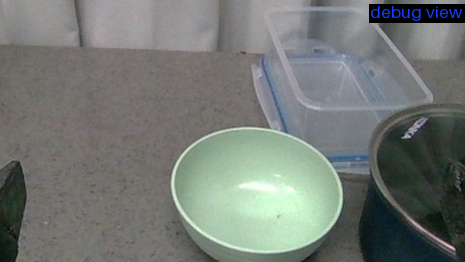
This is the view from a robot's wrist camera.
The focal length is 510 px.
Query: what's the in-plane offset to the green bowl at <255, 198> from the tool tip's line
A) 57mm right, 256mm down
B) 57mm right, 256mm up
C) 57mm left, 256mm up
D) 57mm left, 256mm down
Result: A
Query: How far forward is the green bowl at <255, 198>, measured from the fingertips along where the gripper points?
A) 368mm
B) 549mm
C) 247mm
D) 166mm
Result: C
